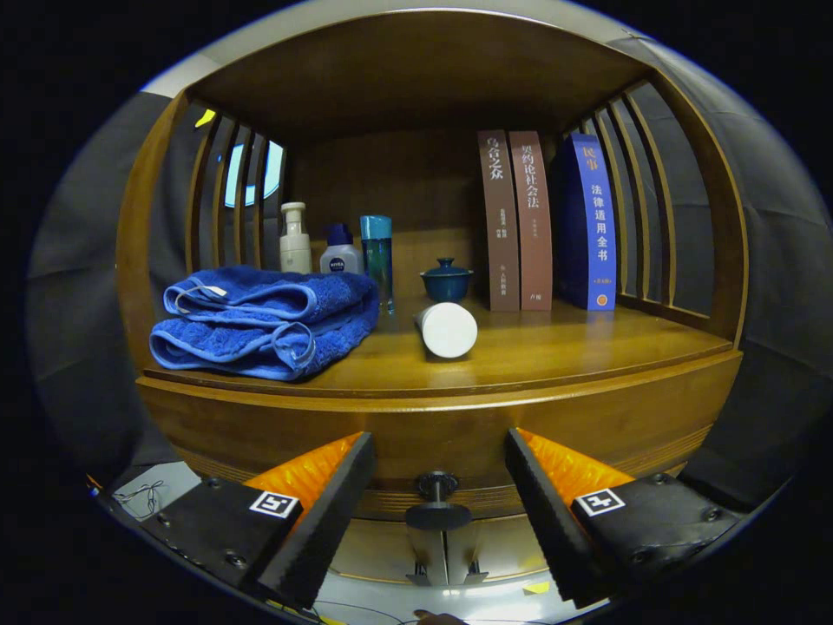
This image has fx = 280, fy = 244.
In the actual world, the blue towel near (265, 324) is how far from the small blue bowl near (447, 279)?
Somewhere around 23.9 centimetres.
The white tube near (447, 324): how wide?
Just about 3.5 centimetres.
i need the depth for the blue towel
15.8 centimetres from the camera.
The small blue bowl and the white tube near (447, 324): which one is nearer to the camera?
The white tube is closer.
